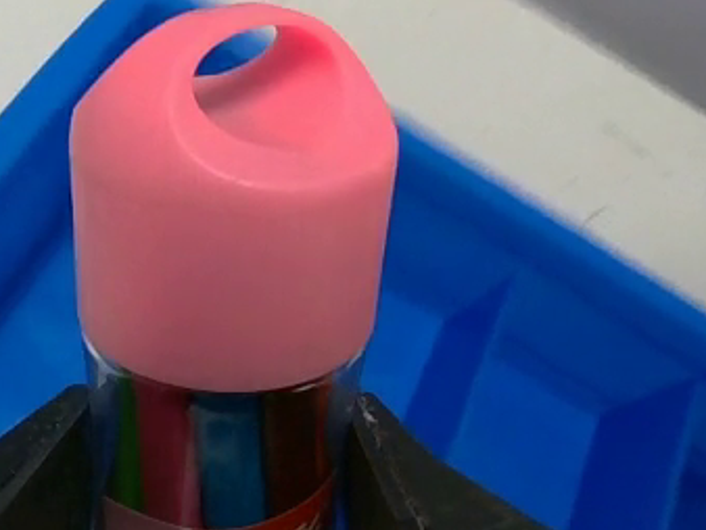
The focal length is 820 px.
1. What depth would a depth sensor at the camera report for the spot at (x=631, y=190)? I need it in millimeters. Number only.
450
2. What is the distance between the camera and the spot at (x=297, y=3)? I need it in millimeters. Number only.
416
3. Would you say the spot at (x=429, y=322) is behind the spot at (x=182, y=101), depth-wise, from the camera's view?
yes
4. In this picture, how far from the camera is the spot at (x=435, y=92)? I need it in millimeters. Number only.
425
5. Estimate the camera's range to the spot at (x=427, y=105). I need it in millimeters. Number only.
420
6. Could you estimate how far the spot at (x=583, y=518) is from the camera? I need it in millimeters. Number only.
338
7. Judging from the image, how far is the spot at (x=297, y=3) from the spot at (x=429, y=322)? I need it in millimeters. Number only.
176
8. Straight-line distance, the spot at (x=631, y=190) to the spot at (x=583, y=518)? I need it in millimeters. Number only.
187
